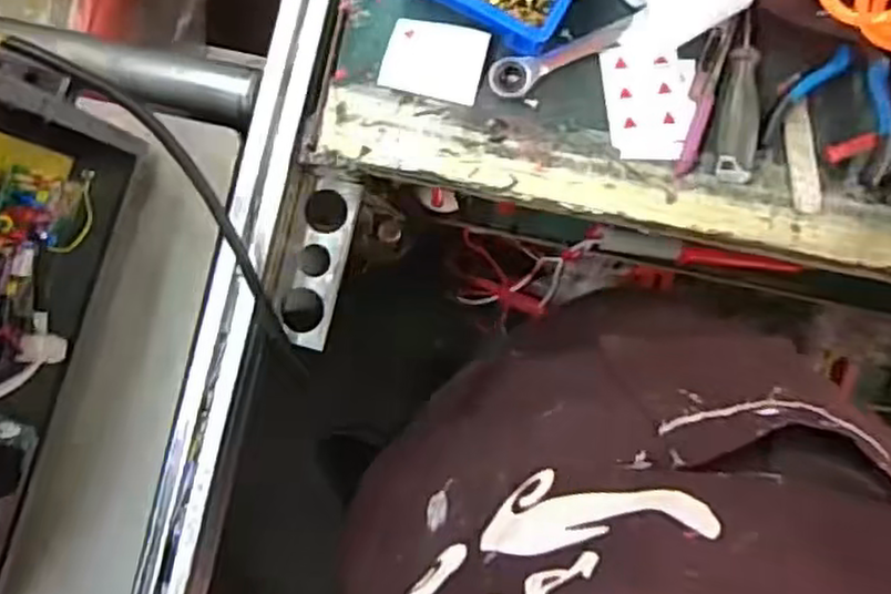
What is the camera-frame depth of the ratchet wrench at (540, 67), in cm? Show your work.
Edges: (486, 75), (632, 25)
Physical size parallel to the image plane ≈ 12.2 cm
Size in the image = √((632 - 486)² + (75 - 25)²) = 154 px
Focal length ≈ 770 px
Distance = focal length · physical size / size in the image = 770 · 12.2 / 154 = 61.0 cm
